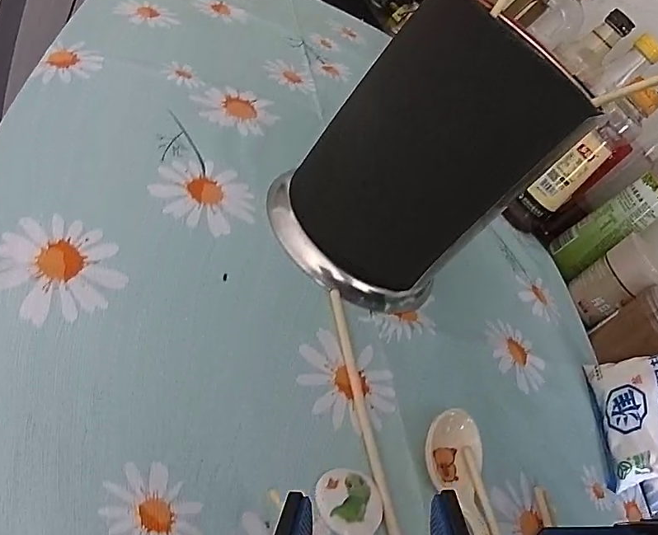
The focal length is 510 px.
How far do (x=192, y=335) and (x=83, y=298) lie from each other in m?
0.051

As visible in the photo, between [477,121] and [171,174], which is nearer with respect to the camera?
[477,121]

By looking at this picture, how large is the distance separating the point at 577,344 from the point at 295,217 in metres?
0.283

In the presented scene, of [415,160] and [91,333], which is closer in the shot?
[91,333]

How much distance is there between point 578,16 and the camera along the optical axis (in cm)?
53.5

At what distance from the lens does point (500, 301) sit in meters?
0.377

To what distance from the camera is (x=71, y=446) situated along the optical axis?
157 mm

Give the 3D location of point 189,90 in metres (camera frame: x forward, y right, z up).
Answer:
(0.346, -0.101, 0.132)

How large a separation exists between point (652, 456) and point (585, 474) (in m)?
0.070

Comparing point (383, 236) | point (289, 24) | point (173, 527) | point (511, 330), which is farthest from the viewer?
point (289, 24)

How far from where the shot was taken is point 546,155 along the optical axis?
0.228m

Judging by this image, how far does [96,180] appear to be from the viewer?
24.6 centimetres

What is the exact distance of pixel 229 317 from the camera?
233 millimetres

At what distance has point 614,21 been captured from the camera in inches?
18.79

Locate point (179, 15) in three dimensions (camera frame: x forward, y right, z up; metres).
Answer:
(0.428, -0.142, 0.245)

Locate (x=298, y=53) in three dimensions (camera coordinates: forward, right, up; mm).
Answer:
(493, -35, 223)

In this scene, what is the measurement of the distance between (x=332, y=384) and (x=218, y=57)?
0.304m

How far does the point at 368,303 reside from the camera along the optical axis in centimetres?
28.8

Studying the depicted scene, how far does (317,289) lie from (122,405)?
0.128 meters

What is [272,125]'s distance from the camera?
368mm

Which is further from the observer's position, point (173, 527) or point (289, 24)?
point (289, 24)

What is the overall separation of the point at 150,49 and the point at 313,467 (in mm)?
334

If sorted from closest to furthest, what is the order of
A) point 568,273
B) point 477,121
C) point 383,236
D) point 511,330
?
point 477,121 → point 383,236 → point 511,330 → point 568,273
